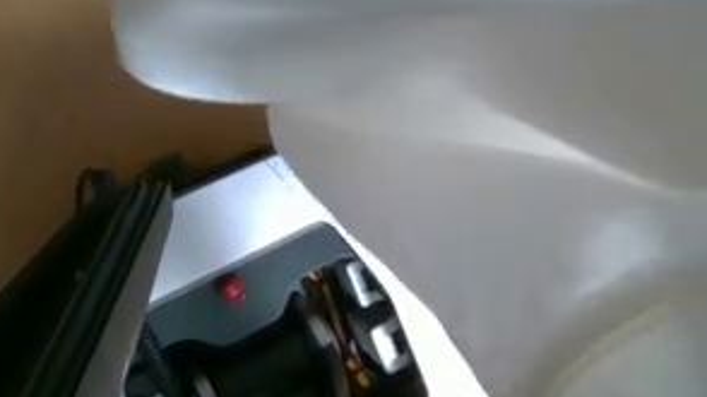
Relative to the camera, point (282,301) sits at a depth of 89.2 cm.
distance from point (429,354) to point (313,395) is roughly 16.6 cm
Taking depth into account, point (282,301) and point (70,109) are 39.3 cm apart.
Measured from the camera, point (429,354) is 99.5 cm away.
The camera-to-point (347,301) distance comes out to 95.6 cm.
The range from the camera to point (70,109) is 103.8 cm.
